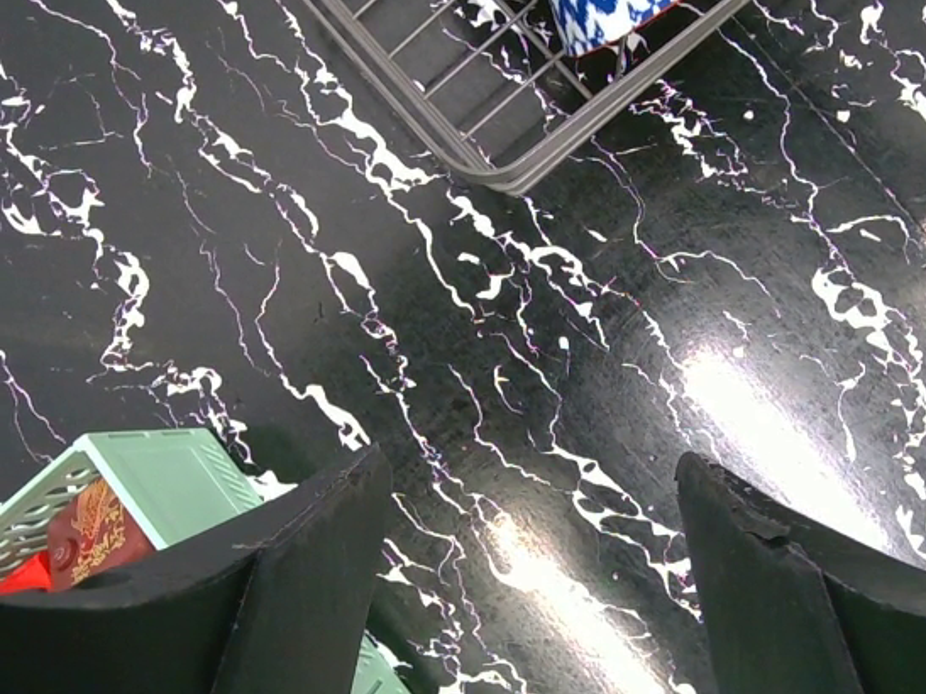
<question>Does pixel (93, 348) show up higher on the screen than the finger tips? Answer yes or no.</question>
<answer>yes</answer>
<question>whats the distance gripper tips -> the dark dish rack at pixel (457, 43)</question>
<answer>approximately 29.7 cm</answer>
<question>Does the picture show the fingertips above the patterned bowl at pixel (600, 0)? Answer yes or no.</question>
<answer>no</answer>
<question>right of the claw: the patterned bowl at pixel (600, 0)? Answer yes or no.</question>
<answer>yes</answer>
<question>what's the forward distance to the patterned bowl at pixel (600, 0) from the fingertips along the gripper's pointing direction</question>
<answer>approximately 20.8 cm</answer>
